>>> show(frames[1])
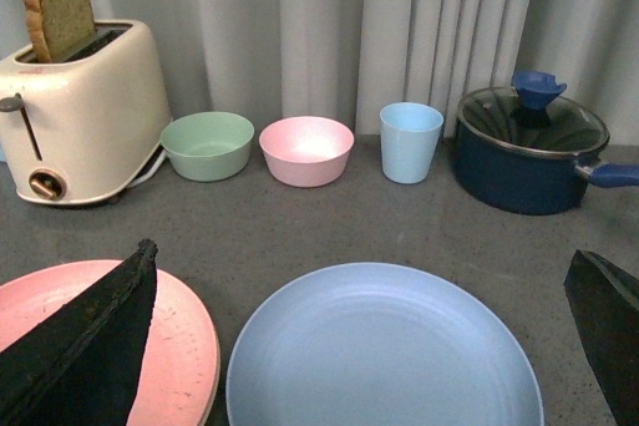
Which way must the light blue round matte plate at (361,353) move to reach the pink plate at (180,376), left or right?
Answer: left
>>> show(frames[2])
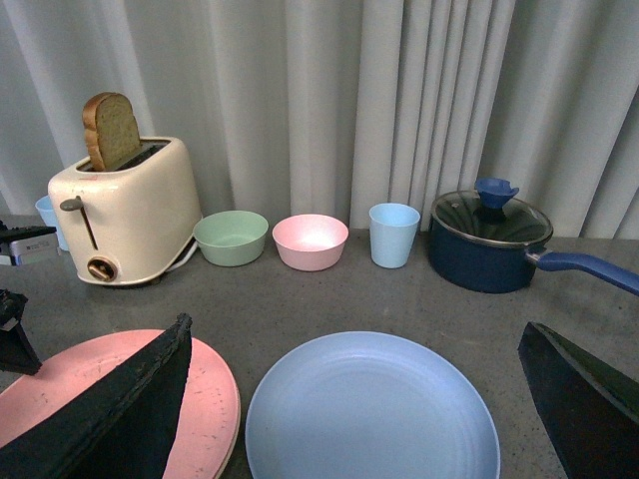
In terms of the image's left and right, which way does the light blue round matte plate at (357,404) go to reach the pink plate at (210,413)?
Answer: left
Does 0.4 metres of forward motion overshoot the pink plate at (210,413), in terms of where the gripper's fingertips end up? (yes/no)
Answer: yes
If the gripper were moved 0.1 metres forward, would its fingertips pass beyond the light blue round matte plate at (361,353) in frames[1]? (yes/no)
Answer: no
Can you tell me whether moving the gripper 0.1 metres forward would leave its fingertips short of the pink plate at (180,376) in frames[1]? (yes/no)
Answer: yes
